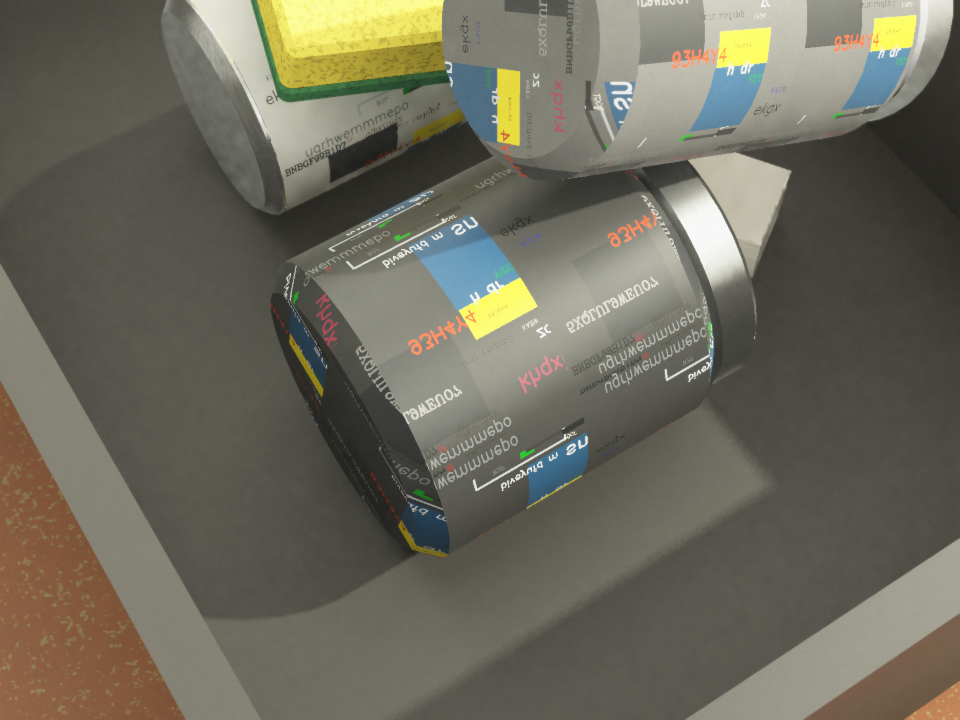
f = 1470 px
In this picture, how far from the camera is the jar at (x=511, y=337)? In millimeters, please.
Answer: 359 mm
What's the camera depth reading for the surface at (x=530, y=529)? In millimeters, please.
Answer: 425 mm
Tell me the distance between the camera and the surface at (x=690, y=19). In millimeters, please.
Answer: 320 mm
How far into the scene is the surface at (x=775, y=282), counting from the camera? In millimeters, please.
Answer: 468 mm
Give me the range from the camera to the surface at (x=790, y=312). In millimeters, please.
Answer: 462 mm
Tell me: the surface at (x=114, y=61) or the surface at (x=397, y=509), which is nearer the camera?
Answer: the surface at (x=397, y=509)
The surface at (x=367, y=485) is how far from the camera? In millimeters, please.
Answer: 403 mm
